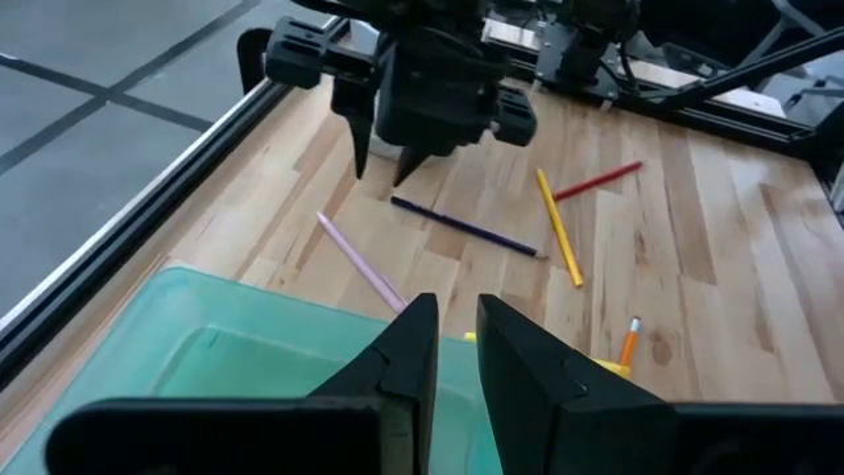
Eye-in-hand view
State the lateral offset of the orange pencil with respect to the gripper tips.
Answer:
6.9 inches right
Would you say the translucent green plastic bin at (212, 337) is left or right of the gripper?
Answer:
left
If we only count the gripper's forward direction, how far is the orange pencil from the fingertips?
Answer:
9.4 inches
What's the depth of the translucent green plastic bin in this frame?
Answer:
13.1 inches
